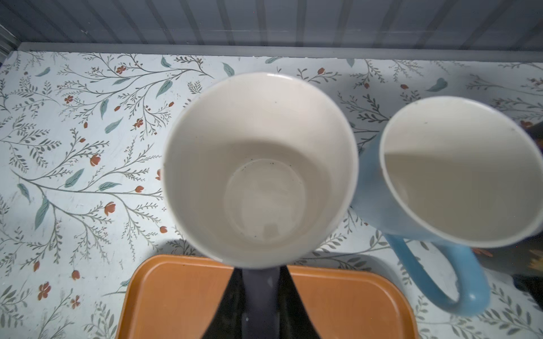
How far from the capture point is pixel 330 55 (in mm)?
280

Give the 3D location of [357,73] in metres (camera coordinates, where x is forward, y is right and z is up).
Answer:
(0.251, 0.127, 0.113)

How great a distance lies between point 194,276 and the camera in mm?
199

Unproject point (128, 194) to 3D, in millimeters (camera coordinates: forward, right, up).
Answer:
(241, -169, -35)

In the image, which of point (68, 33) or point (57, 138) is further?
point (68, 33)

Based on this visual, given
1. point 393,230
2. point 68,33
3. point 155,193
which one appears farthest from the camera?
point 68,33

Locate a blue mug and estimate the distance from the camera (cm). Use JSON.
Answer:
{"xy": [458, 176], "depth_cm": 13.9}

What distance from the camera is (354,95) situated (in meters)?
0.242

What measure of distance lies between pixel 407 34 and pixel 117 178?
0.431 meters

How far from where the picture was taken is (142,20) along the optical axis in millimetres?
310

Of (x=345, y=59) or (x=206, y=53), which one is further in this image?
(x=206, y=53)

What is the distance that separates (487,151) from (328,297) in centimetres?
15.8

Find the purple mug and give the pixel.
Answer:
(258, 170)

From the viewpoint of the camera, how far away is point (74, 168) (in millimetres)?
263

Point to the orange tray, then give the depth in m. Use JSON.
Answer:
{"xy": [176, 293], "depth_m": 0.196}

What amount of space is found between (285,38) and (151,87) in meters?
0.218

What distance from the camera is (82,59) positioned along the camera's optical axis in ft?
1.077

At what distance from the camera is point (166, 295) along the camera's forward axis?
19.7 cm

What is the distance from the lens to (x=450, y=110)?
0.122 meters

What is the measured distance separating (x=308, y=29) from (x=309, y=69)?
63 millimetres
